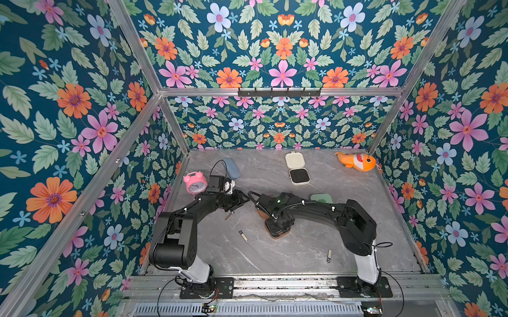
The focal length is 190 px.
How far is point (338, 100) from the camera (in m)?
1.01
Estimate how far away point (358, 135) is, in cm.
119.1
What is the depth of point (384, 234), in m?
0.89
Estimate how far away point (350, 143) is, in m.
1.23
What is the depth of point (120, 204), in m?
0.74
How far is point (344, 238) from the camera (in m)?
0.50
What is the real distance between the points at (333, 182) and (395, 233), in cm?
36.9
